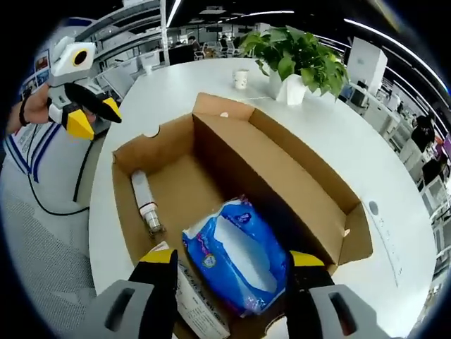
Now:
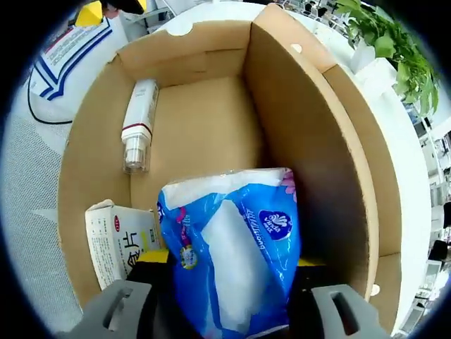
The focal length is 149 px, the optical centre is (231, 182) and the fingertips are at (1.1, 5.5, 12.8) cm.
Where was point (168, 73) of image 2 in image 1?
[150, 163]
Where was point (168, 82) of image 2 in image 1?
[151, 169]
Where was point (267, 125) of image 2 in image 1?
[222, 174]
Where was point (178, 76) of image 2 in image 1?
[157, 163]
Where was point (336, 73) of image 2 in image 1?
[257, 116]
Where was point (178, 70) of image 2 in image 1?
[156, 159]
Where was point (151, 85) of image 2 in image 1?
[143, 174]
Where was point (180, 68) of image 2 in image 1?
[157, 158]
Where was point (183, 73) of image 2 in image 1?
[160, 160]
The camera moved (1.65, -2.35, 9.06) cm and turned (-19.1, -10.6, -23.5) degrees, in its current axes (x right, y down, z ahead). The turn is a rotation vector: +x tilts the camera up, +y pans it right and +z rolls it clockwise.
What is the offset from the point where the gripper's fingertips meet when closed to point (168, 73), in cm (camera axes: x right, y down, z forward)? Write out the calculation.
In image 1: (150, 163)
Lens distortion: too large to triangulate
Depth ≈ 13.7 cm
Right of the camera ≈ -7.8 cm
Down from the camera ≈ -13.4 cm
Offset = (right, down, depth) - fingertips = (-7.8, -13.4, 13.7) - (1.1, 5.5, 12.8) = (-8.9, -18.9, 0.9) cm
Is that point where the fingertips would close? no
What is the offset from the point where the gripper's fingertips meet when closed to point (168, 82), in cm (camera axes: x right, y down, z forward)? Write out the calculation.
In image 1: (151, 169)
Lens distortion: too large to triangulate
Depth ≈ 14.9 cm
Right of the camera ≈ -8.1 cm
Down from the camera ≈ -12.9 cm
Offset = (right, down, depth) - fingertips = (-8.1, -12.9, 14.9) - (1.1, 5.5, 12.8) = (-9.2, -18.4, 2.1) cm
Is that point where the fingertips would close? no
